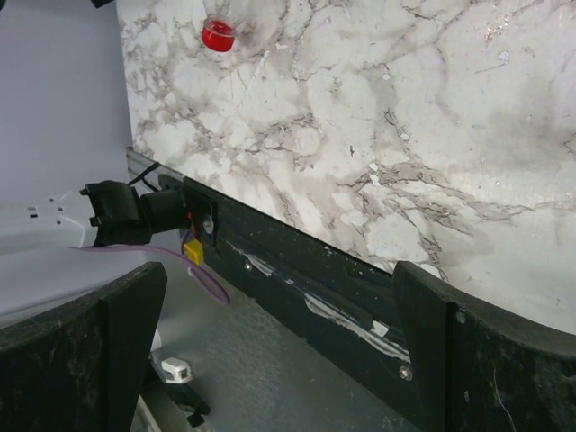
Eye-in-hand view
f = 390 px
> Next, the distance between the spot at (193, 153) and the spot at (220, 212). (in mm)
Estimated: 102 mm.
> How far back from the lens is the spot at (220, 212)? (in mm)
Somewhere near 537 mm.
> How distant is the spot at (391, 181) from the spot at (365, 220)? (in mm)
Around 44 mm.
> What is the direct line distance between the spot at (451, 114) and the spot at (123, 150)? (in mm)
Estimated: 728 mm.
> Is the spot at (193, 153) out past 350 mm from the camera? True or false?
true
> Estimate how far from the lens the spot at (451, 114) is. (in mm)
Roughly 249 mm from the viewpoint.
